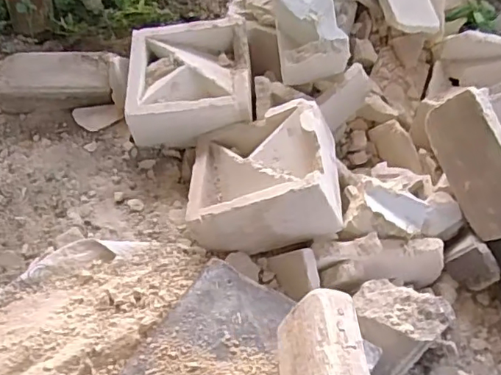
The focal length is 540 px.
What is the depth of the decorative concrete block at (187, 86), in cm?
91.9
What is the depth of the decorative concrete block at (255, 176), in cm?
81.4
